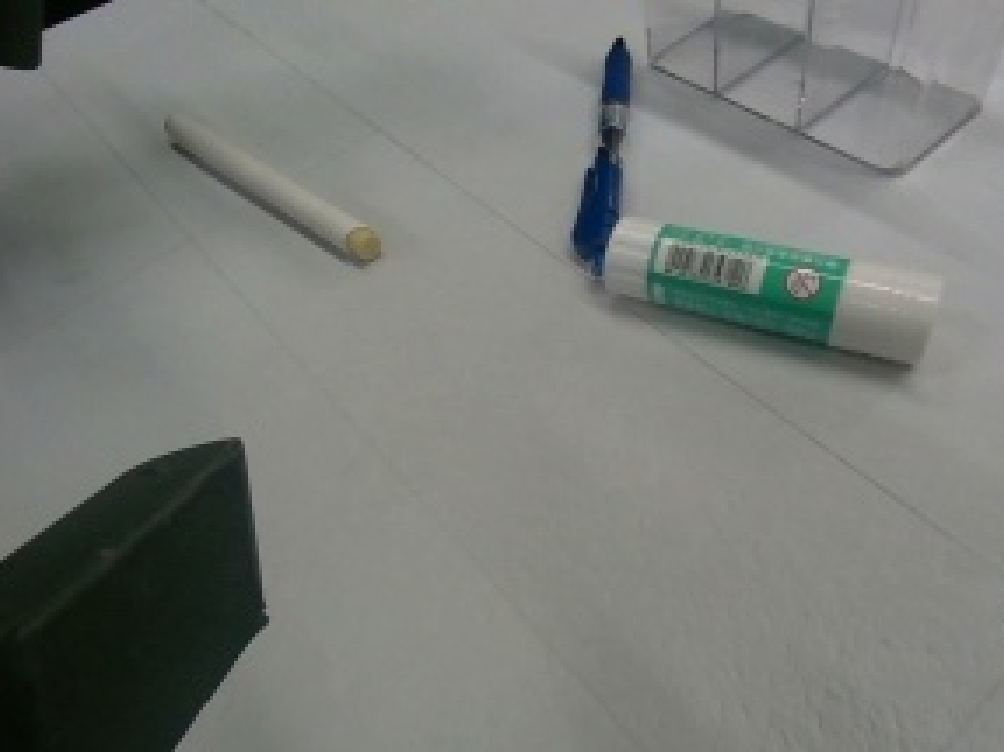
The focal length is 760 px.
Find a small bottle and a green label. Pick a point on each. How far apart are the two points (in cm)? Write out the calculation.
Small bottle: at (848, 306), depth ~ 21.1 cm
Green label: at (739, 281), depth ~ 22.2 cm
Offset across the image ~ 2.9 cm
Depth offset = 22.2 - 21.1 = 1.1 cm
Straight-line distance = sqrt(offset across the image**2 + depth offset**2) = sqrt(2.9**2 + 1.1**2) = 3.1 cm
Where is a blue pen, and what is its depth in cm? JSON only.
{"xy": [596, 218], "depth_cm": 26.5}
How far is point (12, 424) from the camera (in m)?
0.258
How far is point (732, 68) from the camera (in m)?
0.294
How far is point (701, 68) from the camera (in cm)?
30.8
